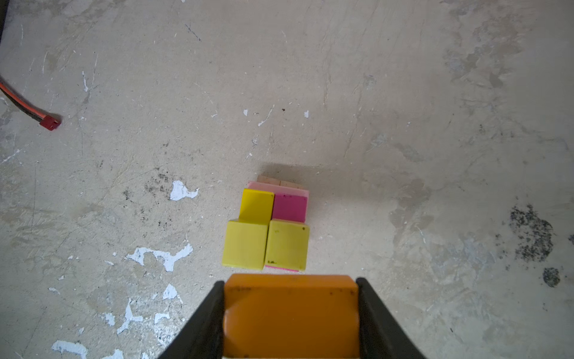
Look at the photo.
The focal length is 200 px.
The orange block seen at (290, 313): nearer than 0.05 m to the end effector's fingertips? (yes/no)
Yes

